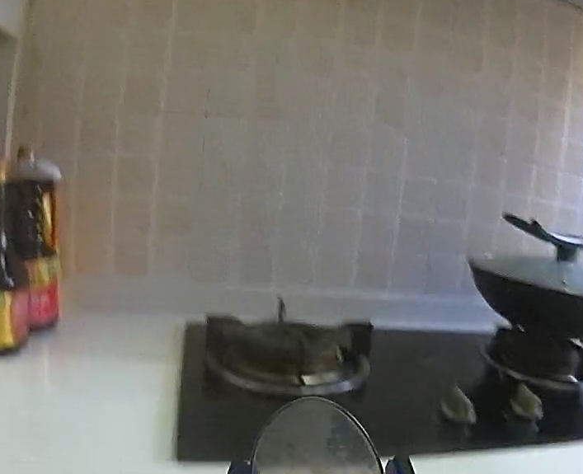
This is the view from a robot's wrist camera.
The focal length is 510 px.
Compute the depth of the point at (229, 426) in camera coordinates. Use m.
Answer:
0.487 metres
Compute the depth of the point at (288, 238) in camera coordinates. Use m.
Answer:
0.930 metres
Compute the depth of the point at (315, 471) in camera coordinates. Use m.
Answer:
0.108 metres
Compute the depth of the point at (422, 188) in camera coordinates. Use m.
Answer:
0.960 metres
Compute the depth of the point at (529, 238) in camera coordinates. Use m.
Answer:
1.013 metres
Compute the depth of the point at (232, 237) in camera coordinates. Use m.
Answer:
0.912 metres
